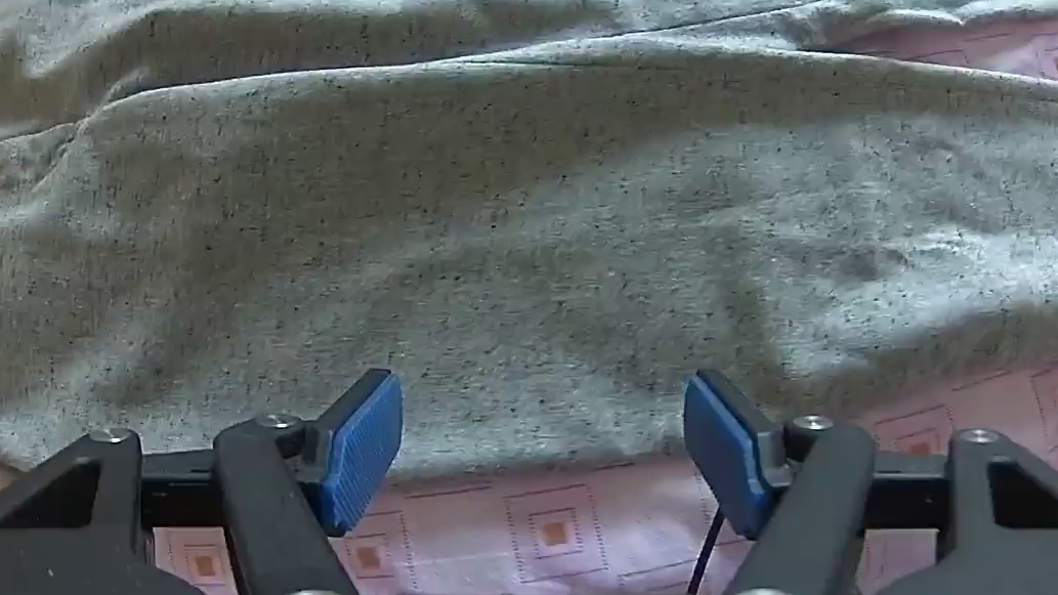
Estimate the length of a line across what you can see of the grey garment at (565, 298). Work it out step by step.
Actual size: about 17.9 cm
Endpoints: (538, 48), (583, 461)
Size in the image = sqrt((583 - 538)^2 + (461 - 48)^2) = 415 px
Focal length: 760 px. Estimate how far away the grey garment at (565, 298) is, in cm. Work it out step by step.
Distance = focal length * actual size / size in the image = 760 * 17.9 / 415 = 32.8 cm
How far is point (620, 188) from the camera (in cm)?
33.0
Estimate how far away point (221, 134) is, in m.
0.325
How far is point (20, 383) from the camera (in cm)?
31.0
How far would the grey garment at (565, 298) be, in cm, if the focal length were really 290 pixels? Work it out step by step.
Distance = focal length * actual size / size in the image = 290 * 17.9 / 415 = 12.5 cm
